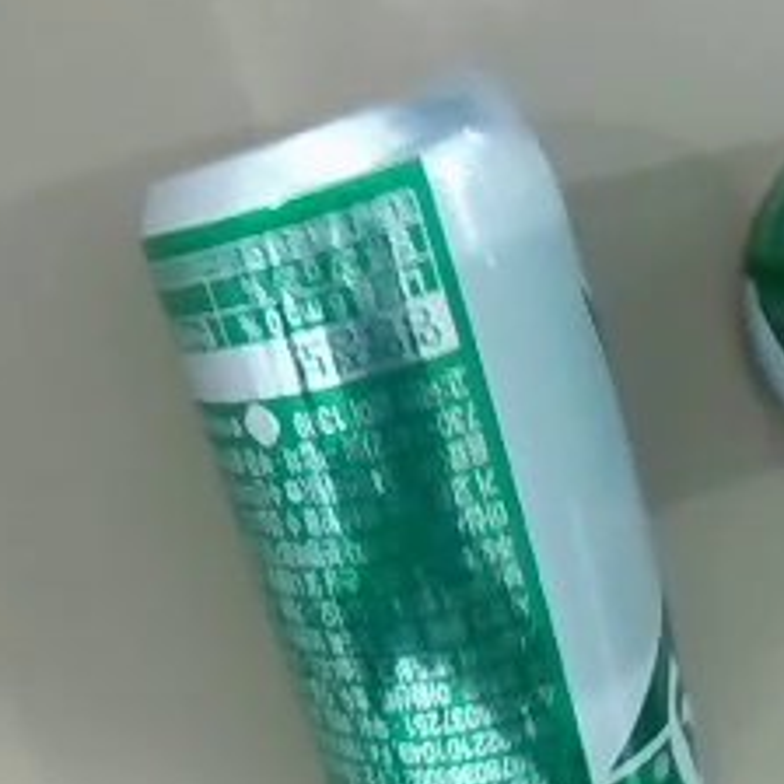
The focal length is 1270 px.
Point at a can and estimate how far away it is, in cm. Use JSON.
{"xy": [372, 288], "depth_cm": 13.3}
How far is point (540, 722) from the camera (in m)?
0.150
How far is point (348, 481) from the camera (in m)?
0.142
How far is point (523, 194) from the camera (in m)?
0.136
